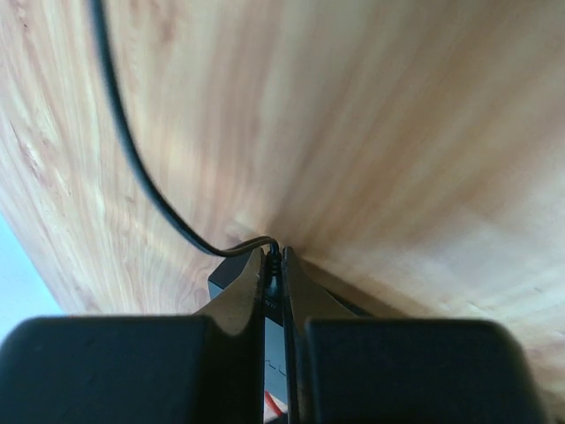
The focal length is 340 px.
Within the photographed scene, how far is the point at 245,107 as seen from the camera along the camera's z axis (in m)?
0.116

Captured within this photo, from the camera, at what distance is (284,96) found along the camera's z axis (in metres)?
0.105

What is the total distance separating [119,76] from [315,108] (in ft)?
0.301

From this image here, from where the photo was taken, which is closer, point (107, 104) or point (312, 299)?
point (312, 299)

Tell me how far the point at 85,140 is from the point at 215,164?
0.102m

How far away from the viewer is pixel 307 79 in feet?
0.319

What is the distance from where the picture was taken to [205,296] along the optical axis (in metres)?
0.241

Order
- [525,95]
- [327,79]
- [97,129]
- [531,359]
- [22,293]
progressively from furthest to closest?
[22,293] → [97,129] → [531,359] → [327,79] → [525,95]

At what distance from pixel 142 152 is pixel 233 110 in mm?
72

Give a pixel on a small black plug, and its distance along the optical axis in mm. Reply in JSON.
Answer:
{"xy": [275, 258], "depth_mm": 144}

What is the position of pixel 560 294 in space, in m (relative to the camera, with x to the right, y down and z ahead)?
(0.080, 0.024, 0.095)

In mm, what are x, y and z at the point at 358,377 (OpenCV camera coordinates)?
(7, 15, 31)

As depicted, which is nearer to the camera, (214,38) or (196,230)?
(214,38)

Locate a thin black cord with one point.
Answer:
(132, 159)

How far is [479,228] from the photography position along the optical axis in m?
0.096

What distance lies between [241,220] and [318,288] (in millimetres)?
70

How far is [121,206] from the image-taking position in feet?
0.738

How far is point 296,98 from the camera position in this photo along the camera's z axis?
10.3cm

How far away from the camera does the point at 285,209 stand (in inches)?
5.42
